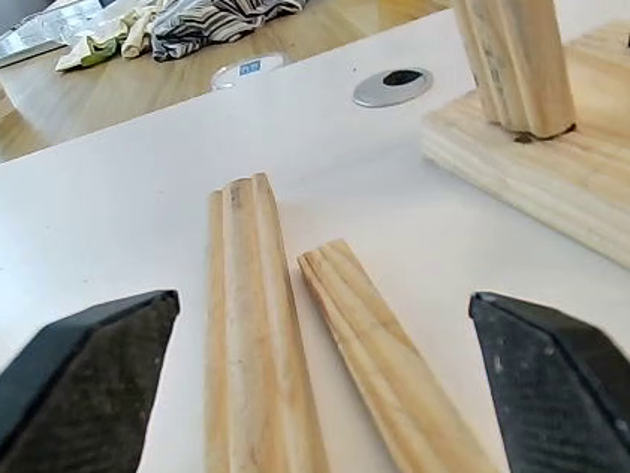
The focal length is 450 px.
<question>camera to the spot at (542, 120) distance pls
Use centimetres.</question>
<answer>Around 20.2 cm.</answer>
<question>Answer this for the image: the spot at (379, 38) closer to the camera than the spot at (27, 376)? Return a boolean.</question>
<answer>False</answer>
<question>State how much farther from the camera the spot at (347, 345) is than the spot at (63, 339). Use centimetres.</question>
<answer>Around 10.1 cm.</answer>
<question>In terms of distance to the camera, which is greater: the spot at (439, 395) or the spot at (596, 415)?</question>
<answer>The spot at (439, 395).</answer>
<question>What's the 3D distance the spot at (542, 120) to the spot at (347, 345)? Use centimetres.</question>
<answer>Around 13.0 cm.</answer>
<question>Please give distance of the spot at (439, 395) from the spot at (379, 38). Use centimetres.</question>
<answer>Around 37.3 cm.</answer>
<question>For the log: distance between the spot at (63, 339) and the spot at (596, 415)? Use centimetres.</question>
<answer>Around 7.5 cm.</answer>
